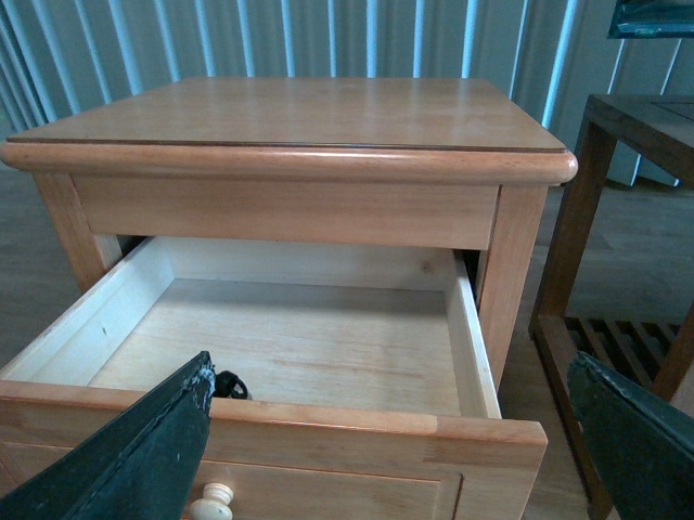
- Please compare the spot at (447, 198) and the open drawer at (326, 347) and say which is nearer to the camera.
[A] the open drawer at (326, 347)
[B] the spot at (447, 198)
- [B]
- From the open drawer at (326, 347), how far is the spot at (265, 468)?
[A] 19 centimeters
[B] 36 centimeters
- [A]
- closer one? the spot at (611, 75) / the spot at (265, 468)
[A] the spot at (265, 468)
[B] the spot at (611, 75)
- [A]
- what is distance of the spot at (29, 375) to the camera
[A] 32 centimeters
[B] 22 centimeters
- [A]
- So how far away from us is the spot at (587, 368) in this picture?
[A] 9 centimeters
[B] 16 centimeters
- [A]
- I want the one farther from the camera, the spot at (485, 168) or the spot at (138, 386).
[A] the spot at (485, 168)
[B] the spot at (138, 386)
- [B]
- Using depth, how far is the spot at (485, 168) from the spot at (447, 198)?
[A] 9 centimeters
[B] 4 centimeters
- [B]
